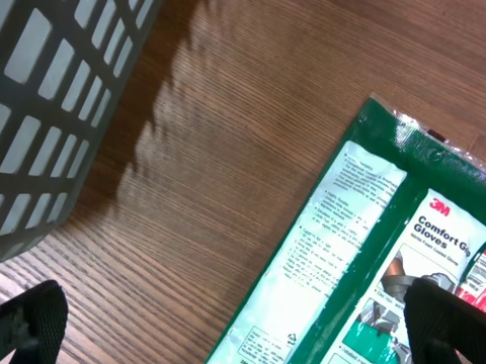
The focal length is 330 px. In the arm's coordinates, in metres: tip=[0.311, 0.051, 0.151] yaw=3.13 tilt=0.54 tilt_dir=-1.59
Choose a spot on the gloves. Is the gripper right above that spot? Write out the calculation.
Gloves: pixel (357, 264)
Going straight down, the gripper lands at: (235, 244)
Gap right in the picture ≈ 0.090 m
Gap up in the picture ≈ -0.012 m
Picture right, in the arm's axes = (cos(yaw), sin(yaw)) = (cos(3.13), sin(3.13)) = (-1.000, 0.012)
Picture up, in the arm's axes = (-sin(yaw), cos(yaw)) = (-0.012, -1.000)
Move = gap right · picture right + gap up · picture up = 0.090 · (-1.000, 0.012) + (-0.012) · (-0.012, -1.000) = (-0.090, 0.013) m
New position = tip + move = (0.311, 0.051) + (-0.090, 0.013) = (0.221, 0.064) m
Length of the move = √((-0.090)² + 0.013²) = 0.091 m
Lined up (within 0.02 m)? 0.091 ≥ 0.02, so no
